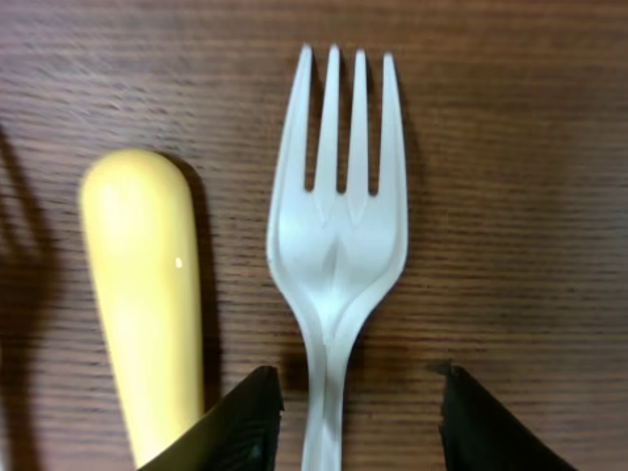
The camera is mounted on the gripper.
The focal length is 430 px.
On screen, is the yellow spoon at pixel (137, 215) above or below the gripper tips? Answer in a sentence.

The yellow spoon at pixel (137, 215) appears above the gripper tips in the picture.

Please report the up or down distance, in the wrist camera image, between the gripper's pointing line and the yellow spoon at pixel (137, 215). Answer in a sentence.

Relative to where the jaws point in the wrist view, the yellow spoon is 37 millimeters up.

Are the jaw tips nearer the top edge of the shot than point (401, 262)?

No.

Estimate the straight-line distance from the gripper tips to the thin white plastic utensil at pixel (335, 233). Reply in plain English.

Straight-line range from the fingertips to the thin white plastic utensil at pixel (335, 233): 35 millimeters.

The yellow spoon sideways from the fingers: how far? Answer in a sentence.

Lining my fingers up with the yellow spoon takes a sideways move of 46 millimeters left.

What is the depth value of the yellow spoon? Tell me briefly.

The yellow spoon sits 88 millimeters from the camera.

